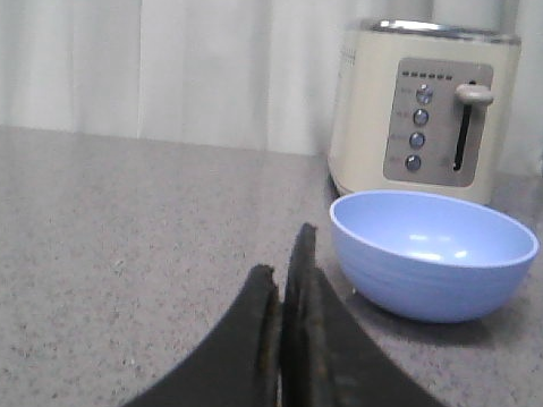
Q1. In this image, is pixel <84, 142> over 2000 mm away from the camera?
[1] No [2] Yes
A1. 1

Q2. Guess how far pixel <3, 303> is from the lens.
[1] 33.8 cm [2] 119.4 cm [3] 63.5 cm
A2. 1

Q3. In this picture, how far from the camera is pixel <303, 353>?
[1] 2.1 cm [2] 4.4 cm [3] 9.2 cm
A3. 3

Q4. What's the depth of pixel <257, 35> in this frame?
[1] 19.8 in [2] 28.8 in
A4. 2

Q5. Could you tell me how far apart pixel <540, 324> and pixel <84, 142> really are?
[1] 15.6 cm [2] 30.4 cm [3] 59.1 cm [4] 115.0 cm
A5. 3

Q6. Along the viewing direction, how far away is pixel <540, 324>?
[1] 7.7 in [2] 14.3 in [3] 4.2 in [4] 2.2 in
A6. 2

